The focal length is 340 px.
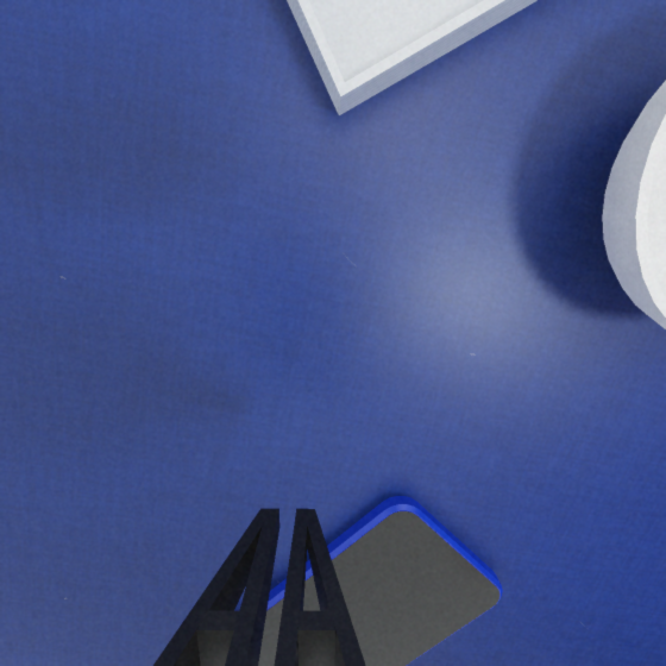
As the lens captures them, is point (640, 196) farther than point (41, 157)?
No

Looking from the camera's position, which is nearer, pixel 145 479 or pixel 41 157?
pixel 41 157

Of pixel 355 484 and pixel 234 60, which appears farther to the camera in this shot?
pixel 355 484

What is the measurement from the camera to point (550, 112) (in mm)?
111

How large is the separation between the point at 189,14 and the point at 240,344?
106mm

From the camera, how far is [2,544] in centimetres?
15.3

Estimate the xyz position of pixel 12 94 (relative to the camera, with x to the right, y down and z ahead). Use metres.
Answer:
(-0.102, -0.076, 0.107)

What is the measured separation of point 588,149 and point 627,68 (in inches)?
0.98

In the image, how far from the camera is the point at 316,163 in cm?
11.4

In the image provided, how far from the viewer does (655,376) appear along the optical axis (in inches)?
5.39

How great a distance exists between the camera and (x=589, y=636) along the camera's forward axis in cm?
17.5

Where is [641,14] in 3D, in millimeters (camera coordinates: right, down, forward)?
(96, -99, 104)

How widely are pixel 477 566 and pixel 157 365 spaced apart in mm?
164

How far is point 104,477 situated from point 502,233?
0.620ft

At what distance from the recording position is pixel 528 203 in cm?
11.9

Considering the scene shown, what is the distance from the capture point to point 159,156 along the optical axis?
0.11 m

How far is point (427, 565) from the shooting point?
15.0cm

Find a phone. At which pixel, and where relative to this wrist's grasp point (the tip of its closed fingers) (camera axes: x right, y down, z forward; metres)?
(397,584), offset (0.041, 0.066, 0.064)
